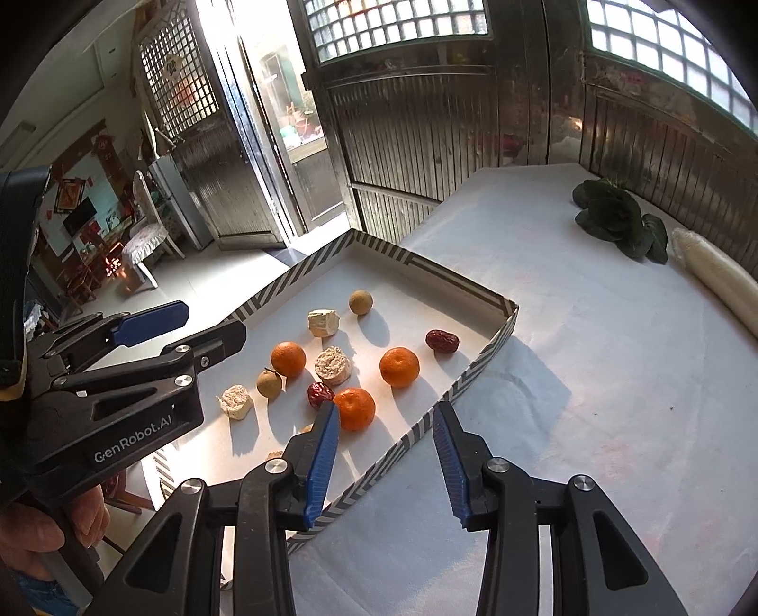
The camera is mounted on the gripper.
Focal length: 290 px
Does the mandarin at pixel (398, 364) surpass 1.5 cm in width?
Yes
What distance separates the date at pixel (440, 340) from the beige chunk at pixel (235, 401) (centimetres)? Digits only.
19.0
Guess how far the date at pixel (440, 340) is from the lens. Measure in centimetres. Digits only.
24.1
